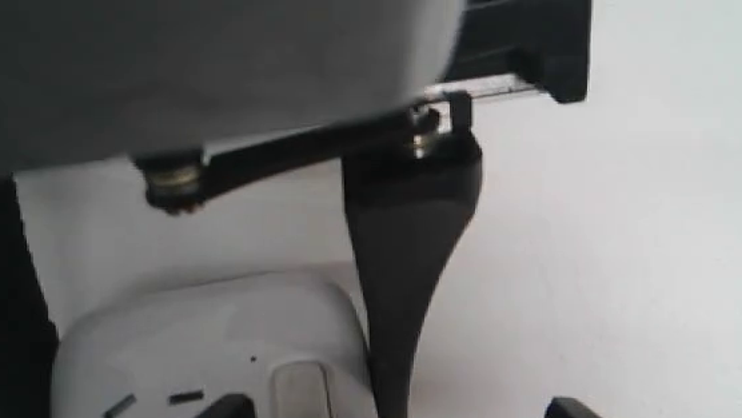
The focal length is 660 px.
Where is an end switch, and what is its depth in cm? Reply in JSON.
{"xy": [302, 405], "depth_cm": 15.0}
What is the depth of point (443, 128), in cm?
11.9
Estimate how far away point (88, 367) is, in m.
0.152
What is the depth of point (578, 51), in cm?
11.7
